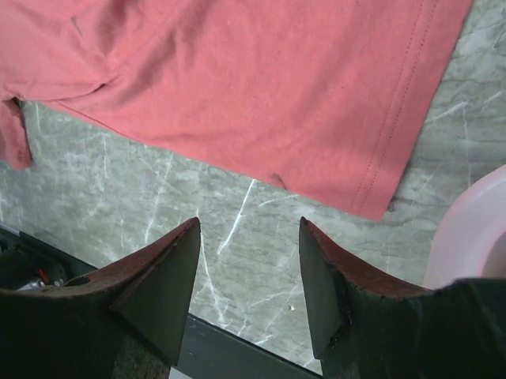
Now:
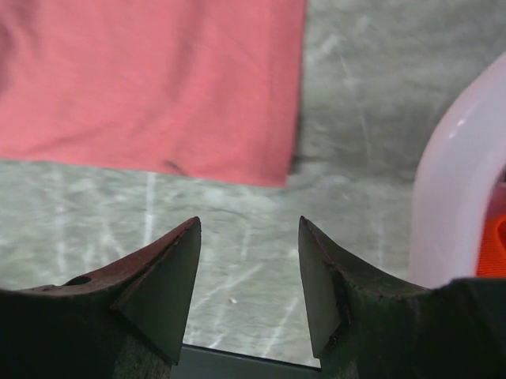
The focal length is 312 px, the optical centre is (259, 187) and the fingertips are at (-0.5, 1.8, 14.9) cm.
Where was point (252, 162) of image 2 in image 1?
[353, 192]
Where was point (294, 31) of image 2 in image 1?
[427, 92]
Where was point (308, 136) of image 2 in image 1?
[412, 181]
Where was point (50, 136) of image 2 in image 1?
[177, 131]
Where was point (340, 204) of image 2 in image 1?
[423, 248]
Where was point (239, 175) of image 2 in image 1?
[338, 201]
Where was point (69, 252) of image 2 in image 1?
[156, 228]
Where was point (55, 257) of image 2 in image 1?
[143, 229]
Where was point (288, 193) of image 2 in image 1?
[376, 226]
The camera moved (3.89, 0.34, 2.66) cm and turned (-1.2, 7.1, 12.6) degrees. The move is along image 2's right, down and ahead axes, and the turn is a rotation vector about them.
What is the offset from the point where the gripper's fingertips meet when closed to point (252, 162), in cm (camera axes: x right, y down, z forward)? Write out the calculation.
Same point in image 1: (353, 192)
Lens distortion: small
Without the rotation = (353, 192) rotated by (1.2, -7.1, -12.6) degrees = (311, 170)
Shift in x = 311 - 252 = 59 px
Pixels from centre = 311 - 259 = 52 px
Depth = (focal length * move right - pixels from centre * move ahead) / shift = (312 * 3.89 - 52 * 2.66) / 59 = (1213.68 - 138.32) / 59 = 1075.36 / 59 = 18.2 cm
Right of the camera = (x - centre x) * depth / focal length = (252 - 259) * 18.2 / 312 = -0.4 cm
Down from the camera = (y - centre y) * depth / focal length = (162 - 187) * 18.2 / 312 = -1.5 cm
Offset = (right, down, depth) - fingertips = (-0.4, -1.5, 18.2) - (-0.5, 1.8, 14.9) = (0.1, -3.3, 3.3) cm
Between the fingers? no
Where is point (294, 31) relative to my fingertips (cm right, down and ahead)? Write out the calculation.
Same point in image 1: (427, 92)
Lens distortion: small
Without the rotation = (427, 92) rotated by (1.2, -7.1, -12.6) degrees = (358, 61)
Shift in x = 358 - 294 = 64 px
Pixels from centre = 358 - 259 = 99 px
Depth = (focal length * move right - pixels from centre * move ahead) / shift = (312 * 3.89 - 99 * 2.66) / 64 = (1213.68 - 263.34) / 64 = 950.34 / 64 = 14.8 cm
Right of the camera = (x - centre x) * depth / focal length = (294 - 259) * 14.8 / 312 = 1.7 cm
Down from the camera = (y - centre y) * depth / focal length = (31 - 187) * 14.8 / 312 = -7.4 cm
Offset = (right, down, depth) - fingertips = (1.7, -7.4, 14.8) - (-0.5, 1.8, 14.9) = (2.2, -9.2, -0.1) cm
Between the fingers? no
